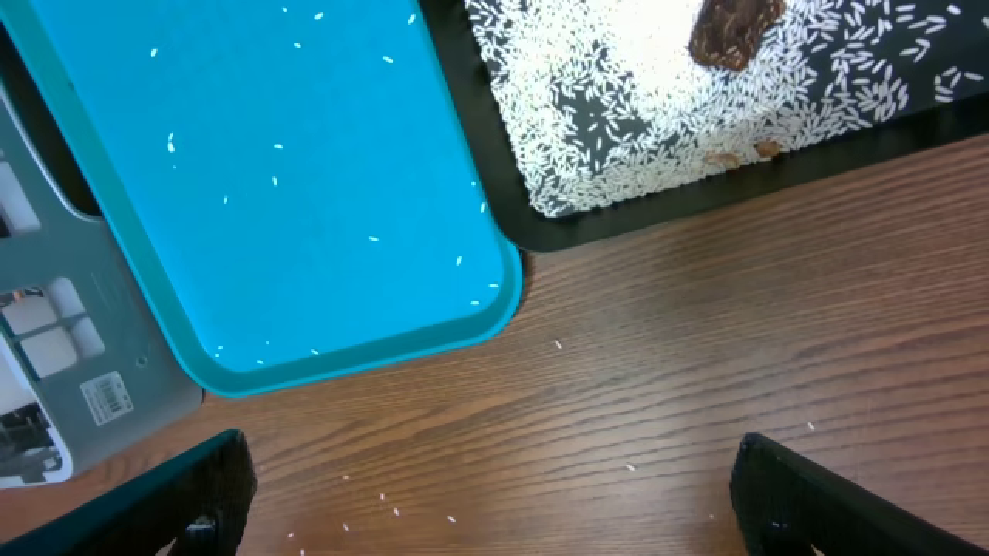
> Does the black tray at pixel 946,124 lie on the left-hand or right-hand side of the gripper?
Right
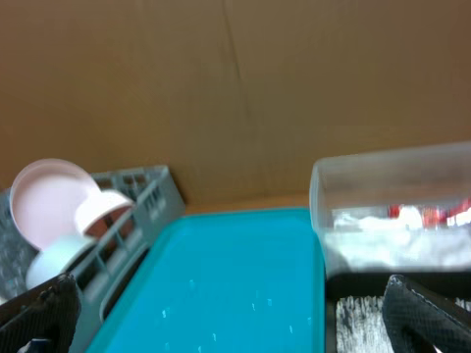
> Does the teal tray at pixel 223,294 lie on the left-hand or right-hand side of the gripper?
Left
